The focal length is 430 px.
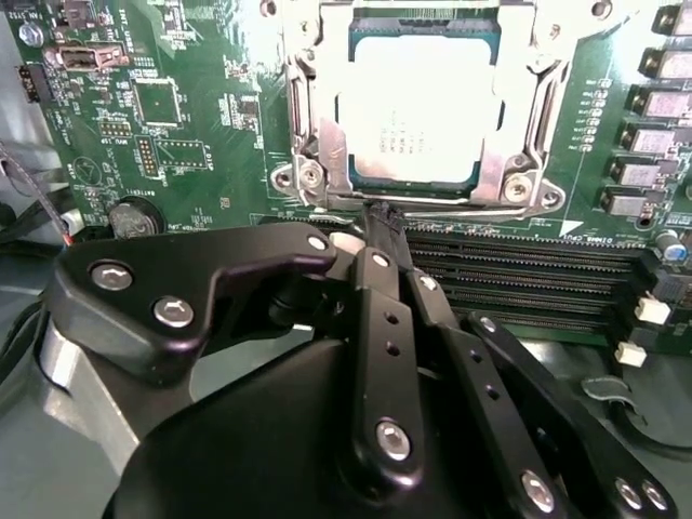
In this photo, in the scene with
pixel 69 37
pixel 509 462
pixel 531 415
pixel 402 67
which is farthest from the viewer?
pixel 69 37

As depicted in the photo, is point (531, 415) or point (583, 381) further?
point (583, 381)

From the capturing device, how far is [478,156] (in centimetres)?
13.5

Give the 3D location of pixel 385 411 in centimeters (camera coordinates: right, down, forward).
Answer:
(0.6, 2.4, 6.7)

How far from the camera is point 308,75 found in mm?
133

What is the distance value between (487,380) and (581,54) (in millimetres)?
97

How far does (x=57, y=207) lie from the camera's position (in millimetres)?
200

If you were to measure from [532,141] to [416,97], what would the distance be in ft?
0.125

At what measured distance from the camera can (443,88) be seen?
12.6 cm

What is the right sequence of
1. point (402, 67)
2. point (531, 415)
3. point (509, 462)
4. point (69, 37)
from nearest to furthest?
point (509, 462) → point (531, 415) → point (402, 67) → point (69, 37)

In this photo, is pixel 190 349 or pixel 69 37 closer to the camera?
pixel 190 349

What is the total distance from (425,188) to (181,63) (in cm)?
9.3

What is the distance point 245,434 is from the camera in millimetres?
62

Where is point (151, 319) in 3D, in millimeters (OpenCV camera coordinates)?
(-32, 10, 70)

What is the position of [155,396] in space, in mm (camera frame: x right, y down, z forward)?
(-31, 23, 69)

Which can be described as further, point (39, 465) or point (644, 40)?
point (39, 465)

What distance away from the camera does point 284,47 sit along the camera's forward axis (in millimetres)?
133

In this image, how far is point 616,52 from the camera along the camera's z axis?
4.67 inches

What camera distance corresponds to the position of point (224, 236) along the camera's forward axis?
0.099 m

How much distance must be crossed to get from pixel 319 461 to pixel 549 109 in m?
0.117

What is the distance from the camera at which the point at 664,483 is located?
0.443 ft

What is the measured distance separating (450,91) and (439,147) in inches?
0.68

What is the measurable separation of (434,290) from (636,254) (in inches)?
3.17
